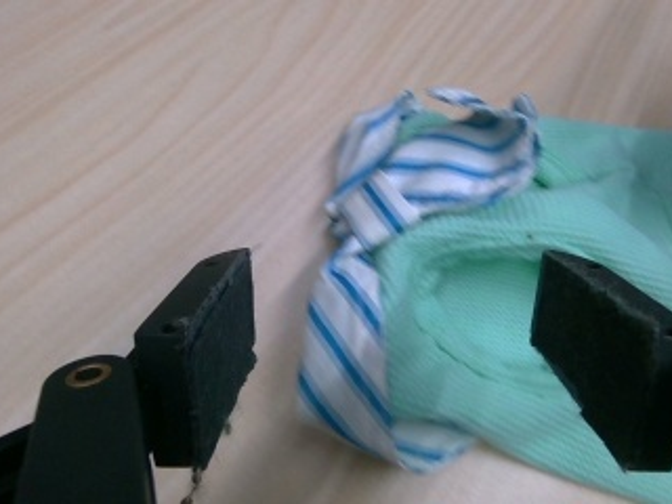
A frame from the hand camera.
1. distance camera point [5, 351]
14.9 centimeters
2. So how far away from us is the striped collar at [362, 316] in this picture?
13.6 centimeters
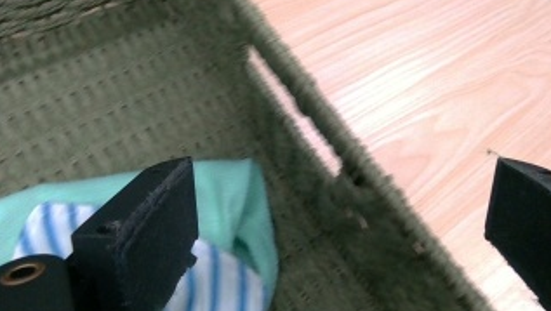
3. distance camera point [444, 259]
12.0 centimeters
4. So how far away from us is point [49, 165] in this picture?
25.3 centimeters
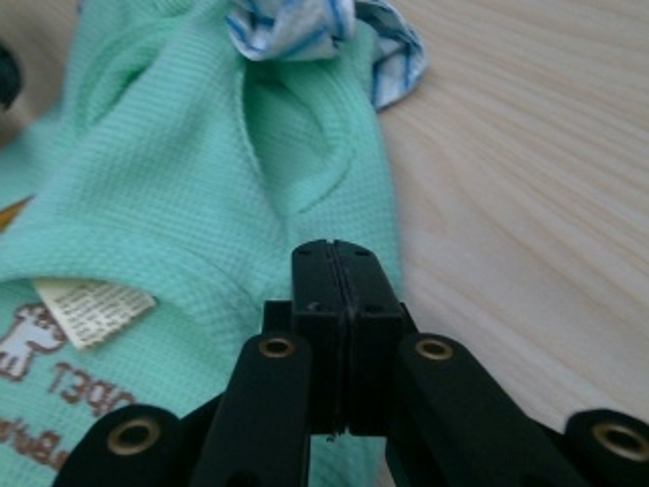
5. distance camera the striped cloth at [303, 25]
14.3 centimeters
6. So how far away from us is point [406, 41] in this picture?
17.2 centimeters
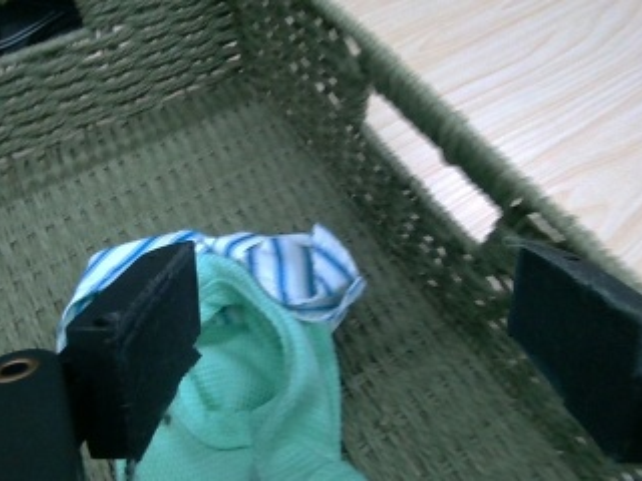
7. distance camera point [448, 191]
28.2 centimeters
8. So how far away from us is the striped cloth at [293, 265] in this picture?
19.8 centimeters
